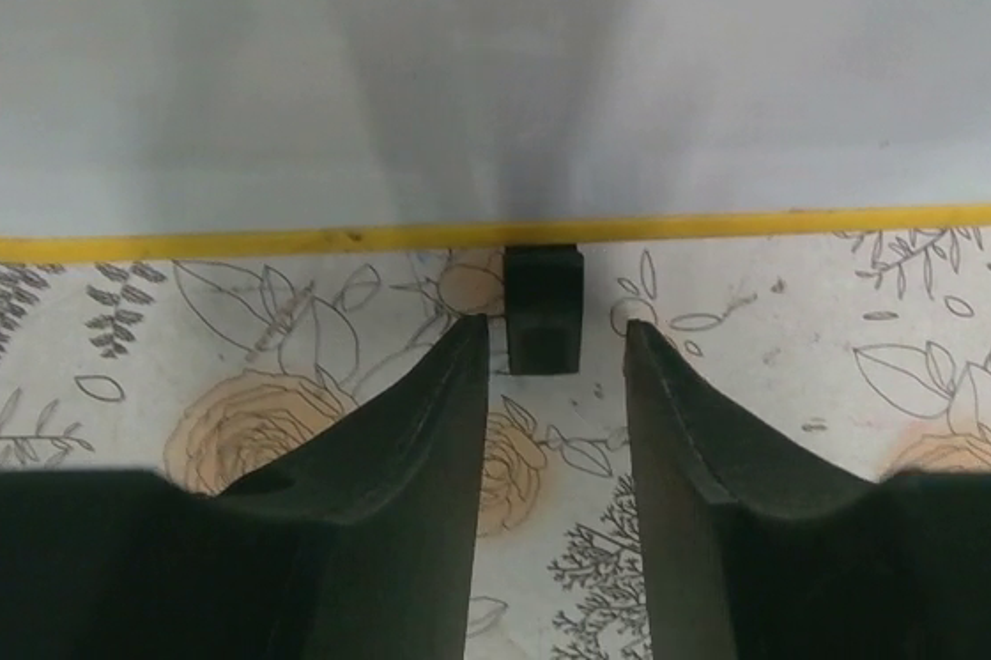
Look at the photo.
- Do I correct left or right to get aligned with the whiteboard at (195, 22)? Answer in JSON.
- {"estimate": "left"}
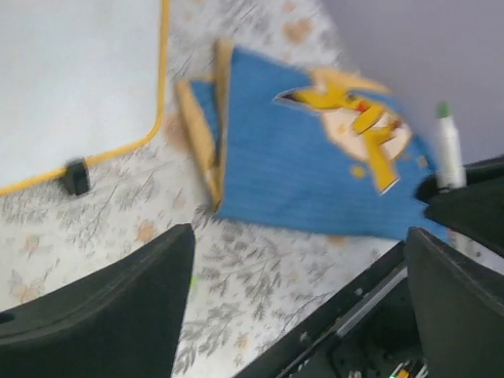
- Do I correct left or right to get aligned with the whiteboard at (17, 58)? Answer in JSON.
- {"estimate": "left"}
